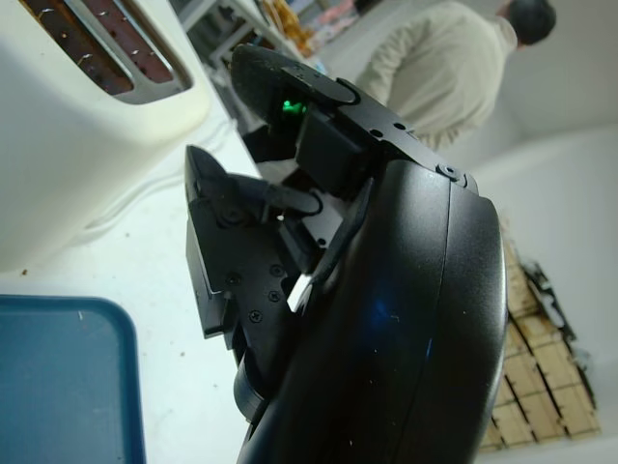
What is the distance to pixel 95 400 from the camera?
7.99 inches

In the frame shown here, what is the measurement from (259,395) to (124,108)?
0.417 ft

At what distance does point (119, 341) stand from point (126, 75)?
0.197m

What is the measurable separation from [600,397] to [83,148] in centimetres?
440.9

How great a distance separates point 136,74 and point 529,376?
3.740m

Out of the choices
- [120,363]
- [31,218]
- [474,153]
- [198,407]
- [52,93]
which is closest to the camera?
[52,93]

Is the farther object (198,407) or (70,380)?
(198,407)

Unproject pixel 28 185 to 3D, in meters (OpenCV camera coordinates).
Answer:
(-0.126, -0.020, 0.133)

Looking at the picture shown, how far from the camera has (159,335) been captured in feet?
0.896

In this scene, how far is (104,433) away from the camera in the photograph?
19.8 centimetres

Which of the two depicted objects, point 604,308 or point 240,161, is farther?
point 604,308

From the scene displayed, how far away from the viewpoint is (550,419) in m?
2.689

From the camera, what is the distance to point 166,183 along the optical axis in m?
0.364

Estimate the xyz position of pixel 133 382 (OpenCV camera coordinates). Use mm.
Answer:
(-129, 119, 223)

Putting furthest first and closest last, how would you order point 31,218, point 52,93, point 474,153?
1. point 474,153
2. point 31,218
3. point 52,93

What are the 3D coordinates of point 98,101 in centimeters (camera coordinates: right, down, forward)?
(-8.1, -5.0, 11.6)

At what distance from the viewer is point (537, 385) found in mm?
2713

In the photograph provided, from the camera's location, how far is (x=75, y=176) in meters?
0.136

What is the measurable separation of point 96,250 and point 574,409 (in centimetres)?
402.0

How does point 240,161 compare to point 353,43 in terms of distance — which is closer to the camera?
point 240,161

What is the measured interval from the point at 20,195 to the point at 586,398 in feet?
13.324

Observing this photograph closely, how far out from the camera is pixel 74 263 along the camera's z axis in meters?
0.236

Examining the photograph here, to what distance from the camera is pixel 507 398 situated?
2776 mm
